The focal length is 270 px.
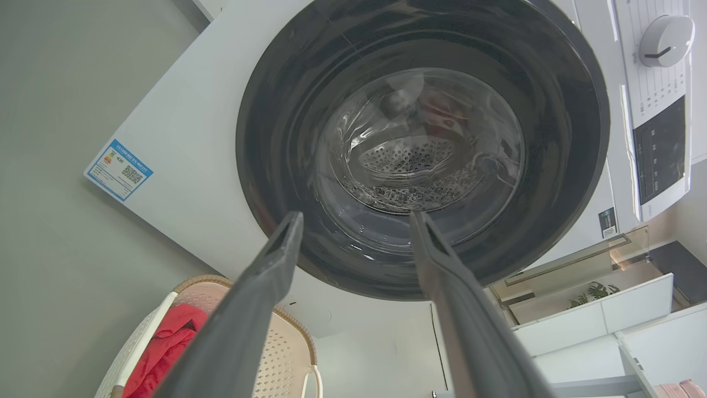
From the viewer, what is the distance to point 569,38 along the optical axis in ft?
0.759

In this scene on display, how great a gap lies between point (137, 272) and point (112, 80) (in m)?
0.378

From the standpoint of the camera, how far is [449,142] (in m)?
0.375

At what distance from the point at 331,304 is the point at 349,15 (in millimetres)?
478

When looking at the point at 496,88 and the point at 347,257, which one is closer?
the point at 496,88

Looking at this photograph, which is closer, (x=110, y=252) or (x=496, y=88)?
(x=496, y=88)

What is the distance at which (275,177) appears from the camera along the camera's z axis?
357 mm

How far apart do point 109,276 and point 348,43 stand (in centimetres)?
47.3

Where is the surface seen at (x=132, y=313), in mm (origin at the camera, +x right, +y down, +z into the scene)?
(-343, 158, 403)

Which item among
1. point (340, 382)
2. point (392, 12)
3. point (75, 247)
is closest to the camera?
point (392, 12)

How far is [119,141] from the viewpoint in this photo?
1.192 feet

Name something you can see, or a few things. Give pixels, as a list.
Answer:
- white control dial [666,39]

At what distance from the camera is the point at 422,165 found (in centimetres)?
40.6

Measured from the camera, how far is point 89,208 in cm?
40.2

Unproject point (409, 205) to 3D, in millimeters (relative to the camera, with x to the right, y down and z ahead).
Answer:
(93, -9, 453)

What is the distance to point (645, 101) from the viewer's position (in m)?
0.310

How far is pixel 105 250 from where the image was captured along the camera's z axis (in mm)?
404

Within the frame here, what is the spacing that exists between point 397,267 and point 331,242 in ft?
0.415
